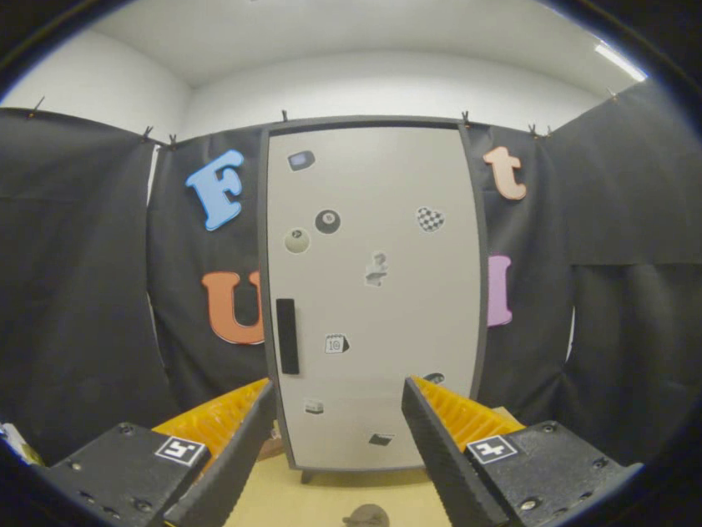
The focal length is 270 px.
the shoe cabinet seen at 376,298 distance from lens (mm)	454
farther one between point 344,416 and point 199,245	point 199,245
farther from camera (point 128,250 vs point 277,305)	point 128,250
